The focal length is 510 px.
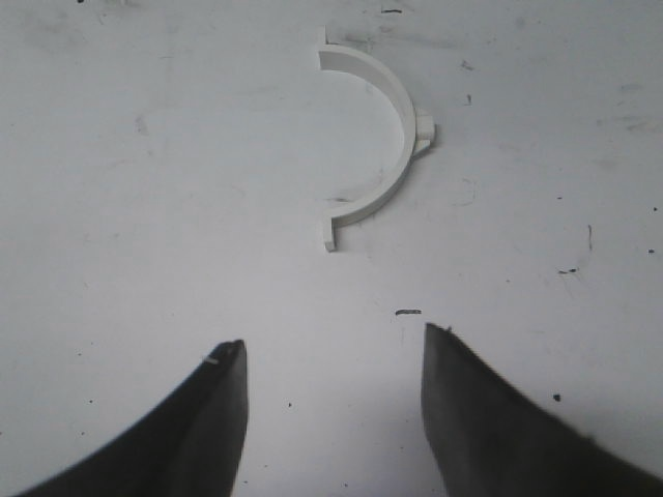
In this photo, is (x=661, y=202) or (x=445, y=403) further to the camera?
(x=661, y=202)

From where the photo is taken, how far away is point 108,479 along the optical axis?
2.58 inches

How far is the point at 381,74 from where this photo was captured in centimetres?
33.1

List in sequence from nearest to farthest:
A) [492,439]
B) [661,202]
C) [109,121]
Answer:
[492,439] < [661,202] < [109,121]

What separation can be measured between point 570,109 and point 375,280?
170 mm

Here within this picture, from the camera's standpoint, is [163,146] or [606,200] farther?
[163,146]

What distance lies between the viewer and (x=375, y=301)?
307 mm

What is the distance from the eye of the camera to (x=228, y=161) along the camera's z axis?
34.0 centimetres

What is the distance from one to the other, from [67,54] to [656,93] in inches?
15.92

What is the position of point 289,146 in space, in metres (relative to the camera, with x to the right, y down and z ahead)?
(-0.026, -0.060, 0.341)

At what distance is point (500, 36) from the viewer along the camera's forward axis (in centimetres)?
35.3

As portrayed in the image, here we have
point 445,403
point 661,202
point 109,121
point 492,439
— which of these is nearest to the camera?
point 492,439

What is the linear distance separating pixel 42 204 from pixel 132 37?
13.6 cm

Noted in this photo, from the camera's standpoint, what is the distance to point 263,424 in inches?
11.47

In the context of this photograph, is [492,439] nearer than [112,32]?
Yes

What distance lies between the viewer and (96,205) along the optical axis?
1.105 ft

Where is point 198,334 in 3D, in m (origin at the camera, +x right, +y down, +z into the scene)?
(-0.078, 0.059, 0.309)

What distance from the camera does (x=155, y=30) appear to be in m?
0.374

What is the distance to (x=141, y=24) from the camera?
376mm

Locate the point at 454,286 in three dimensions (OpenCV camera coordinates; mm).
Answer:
(75, 30, 306)

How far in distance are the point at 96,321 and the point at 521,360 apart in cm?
25.3

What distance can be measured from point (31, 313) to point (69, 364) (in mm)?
43

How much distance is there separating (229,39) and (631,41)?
27.5 centimetres
